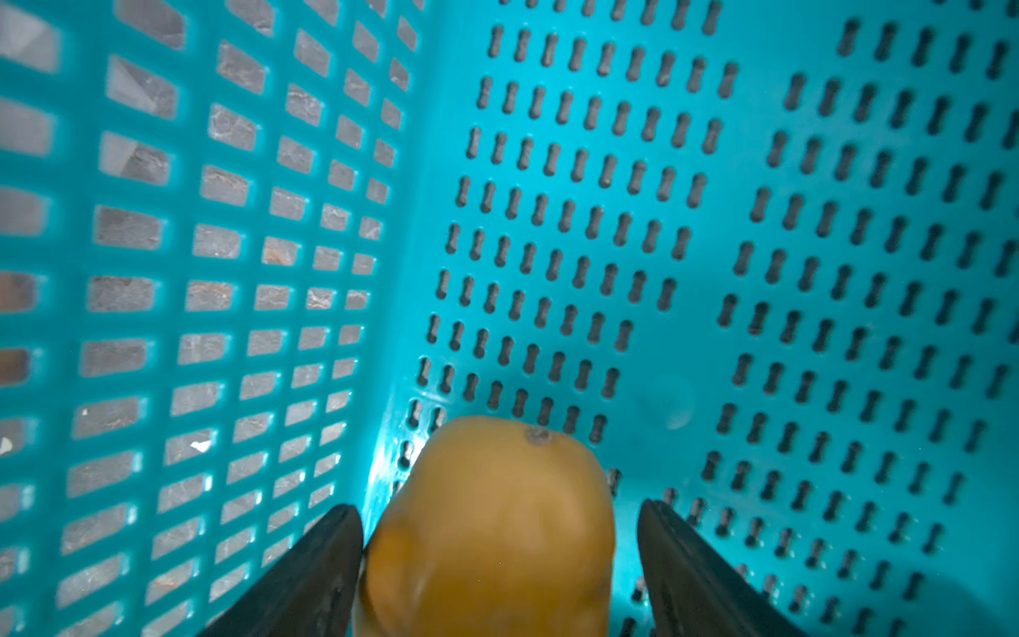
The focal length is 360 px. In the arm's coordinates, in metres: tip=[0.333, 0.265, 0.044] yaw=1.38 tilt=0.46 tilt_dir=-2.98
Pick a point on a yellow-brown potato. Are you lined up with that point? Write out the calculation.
Yellow-brown potato: pixel (491, 524)
Where the gripper would land: (502, 520)
Offset right in the picture ≈ -0.001 m
Offset up in the picture ≈ 0.009 m
Picture right, in the arm's axes = (cos(yaw), sin(yaw)) = (cos(1.38), sin(1.38)) = (0.190, 0.982)
Picture up, in the arm's axes = (-sin(yaw), cos(yaw)) = (-0.982, 0.190)
Move = offset right × picture right + offset up × picture up = -0.001 × (0.190, 0.982) + 0.009 × (-0.982, 0.190) = (-0.009, 0.001) m
Target = tip + move = (0.333, 0.265) + (-0.009, 0.001) = (0.324, 0.266) m
Distance to move = √((-0.009)² + 0.001²) = 0.009 m
Lined up (within 0.02 m)? 0.009 < 0.02, so yes
